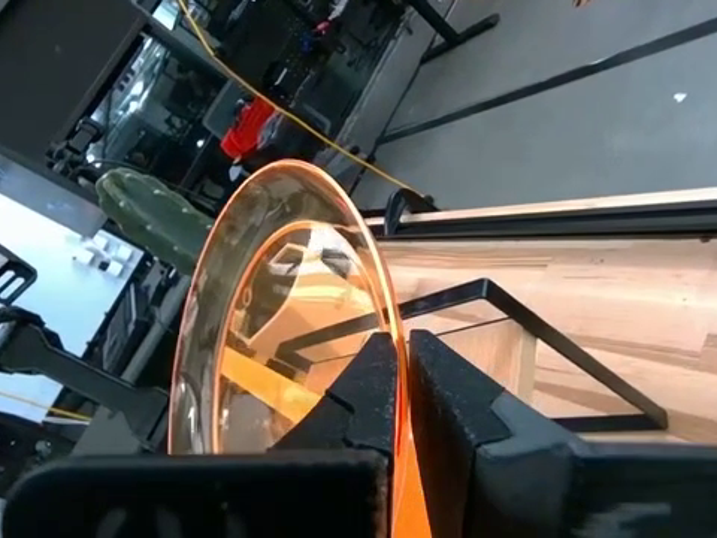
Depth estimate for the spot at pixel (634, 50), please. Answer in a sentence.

The camera is 1.92 m from the spot at pixel (634, 50).

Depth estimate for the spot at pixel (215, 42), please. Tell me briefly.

Around 2.27 m.

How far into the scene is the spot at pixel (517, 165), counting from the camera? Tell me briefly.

2.13 m or so.

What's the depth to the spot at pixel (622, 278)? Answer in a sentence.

The depth is 0.39 m.

